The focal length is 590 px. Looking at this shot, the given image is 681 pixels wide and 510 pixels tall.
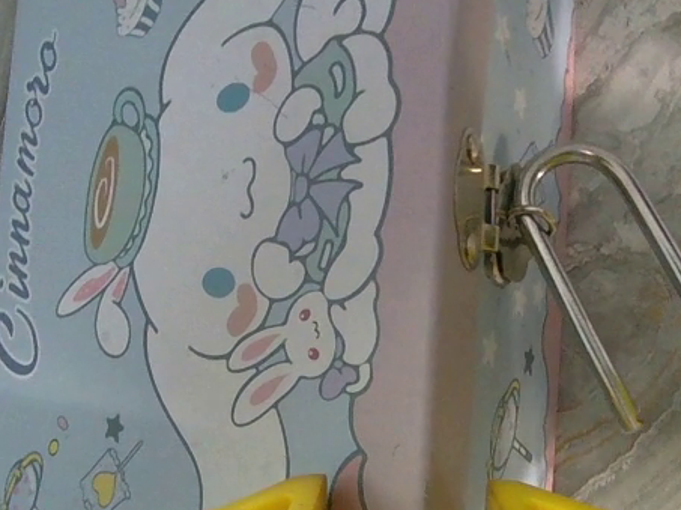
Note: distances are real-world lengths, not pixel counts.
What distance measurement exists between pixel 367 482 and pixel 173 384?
47 mm

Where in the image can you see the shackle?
(660, 244)

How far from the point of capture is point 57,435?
13.4 cm

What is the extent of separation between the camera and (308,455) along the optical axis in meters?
0.092

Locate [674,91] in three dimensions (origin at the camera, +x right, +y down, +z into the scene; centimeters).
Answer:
(7.8, -3.8, 13.3)

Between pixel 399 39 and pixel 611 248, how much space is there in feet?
0.259

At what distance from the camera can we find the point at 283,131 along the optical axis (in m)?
0.103

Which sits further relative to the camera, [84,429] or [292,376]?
[84,429]

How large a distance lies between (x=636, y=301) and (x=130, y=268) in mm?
113

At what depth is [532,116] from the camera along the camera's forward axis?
0.117m

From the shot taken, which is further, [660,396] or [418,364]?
[660,396]

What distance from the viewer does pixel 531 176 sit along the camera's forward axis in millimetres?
95

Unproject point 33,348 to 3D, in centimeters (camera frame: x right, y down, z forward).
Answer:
(-7.2, 2.2, 14.3)

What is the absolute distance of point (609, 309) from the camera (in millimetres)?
135

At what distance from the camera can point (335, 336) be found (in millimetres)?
92

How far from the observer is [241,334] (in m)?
0.105

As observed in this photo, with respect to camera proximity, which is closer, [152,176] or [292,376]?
[292,376]
